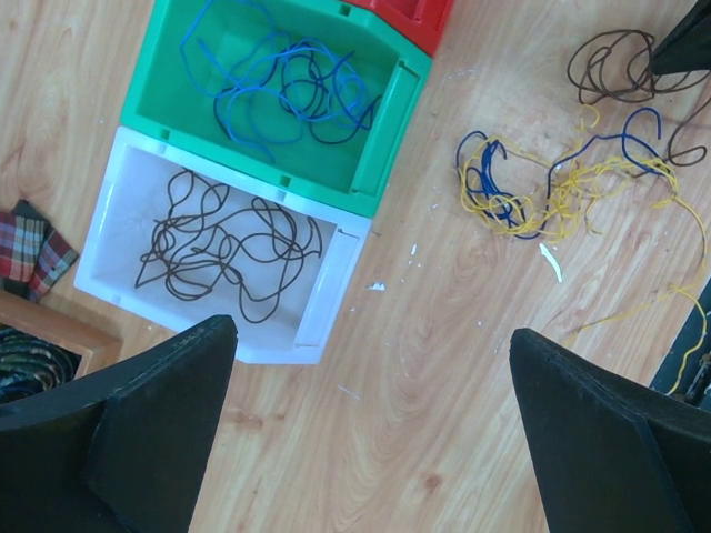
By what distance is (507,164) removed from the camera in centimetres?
36.4

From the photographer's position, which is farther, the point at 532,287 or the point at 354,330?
the point at 354,330

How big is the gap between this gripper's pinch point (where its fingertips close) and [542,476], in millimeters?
62

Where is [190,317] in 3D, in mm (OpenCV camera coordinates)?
(-117, 36, 346)

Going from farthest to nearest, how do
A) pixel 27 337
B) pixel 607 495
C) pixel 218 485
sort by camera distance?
1. pixel 218 485
2. pixel 27 337
3. pixel 607 495

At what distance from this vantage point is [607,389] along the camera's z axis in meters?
0.091

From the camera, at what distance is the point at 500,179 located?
1.202ft

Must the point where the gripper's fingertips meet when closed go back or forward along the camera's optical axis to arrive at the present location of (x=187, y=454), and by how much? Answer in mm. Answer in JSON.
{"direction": "back", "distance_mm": 34}

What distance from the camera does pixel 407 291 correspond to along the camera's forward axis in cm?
38.8

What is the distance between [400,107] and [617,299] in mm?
220

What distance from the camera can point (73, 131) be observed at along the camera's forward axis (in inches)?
16.65

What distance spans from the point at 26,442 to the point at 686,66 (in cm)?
36.2

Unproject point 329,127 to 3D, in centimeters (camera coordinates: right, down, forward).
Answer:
(-2.0, -10.9, 37.8)

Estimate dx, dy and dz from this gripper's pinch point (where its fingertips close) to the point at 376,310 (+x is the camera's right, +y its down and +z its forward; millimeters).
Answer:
(12, 16, 245)

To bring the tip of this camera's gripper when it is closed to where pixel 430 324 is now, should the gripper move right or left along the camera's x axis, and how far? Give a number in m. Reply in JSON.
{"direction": "right", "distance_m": 0.056}

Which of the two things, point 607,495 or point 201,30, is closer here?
point 607,495

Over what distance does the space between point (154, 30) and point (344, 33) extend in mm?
125

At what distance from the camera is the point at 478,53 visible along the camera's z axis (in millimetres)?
360

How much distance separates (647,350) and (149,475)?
377 millimetres

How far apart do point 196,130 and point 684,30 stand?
1.114 feet

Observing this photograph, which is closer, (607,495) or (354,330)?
(607,495)

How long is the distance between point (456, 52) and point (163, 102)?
0.716 ft

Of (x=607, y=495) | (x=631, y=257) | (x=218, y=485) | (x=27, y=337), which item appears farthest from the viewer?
(x=218, y=485)

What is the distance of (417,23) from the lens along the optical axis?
31.7 centimetres

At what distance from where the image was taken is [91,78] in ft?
1.362

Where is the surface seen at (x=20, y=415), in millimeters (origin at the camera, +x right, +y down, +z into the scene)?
(-49, 22, 71)

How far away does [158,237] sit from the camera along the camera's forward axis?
40.0 cm
